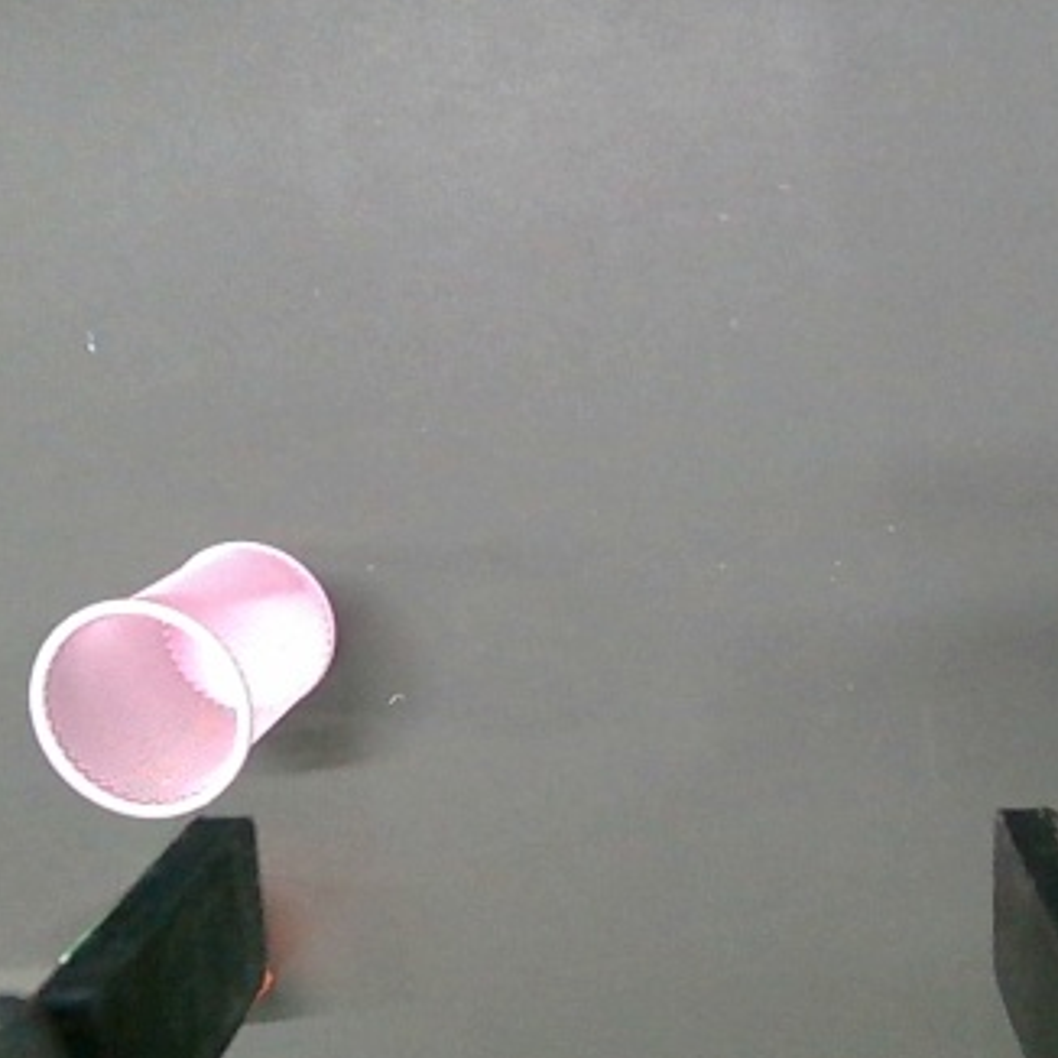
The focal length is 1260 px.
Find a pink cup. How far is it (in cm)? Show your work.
Pixel: (157, 689)
Edge pixels: (46, 755), (330, 613)
Span in the image = √((330 - 46)² + (755 - 613)²) = 318 px
True span ≈ 12.5 cm
Distance = focal length × true span / span in the image = 1260 × 12.5 / 318 = 49.5 cm
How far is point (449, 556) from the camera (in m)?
0.57
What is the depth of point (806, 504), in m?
0.55
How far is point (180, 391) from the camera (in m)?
0.56
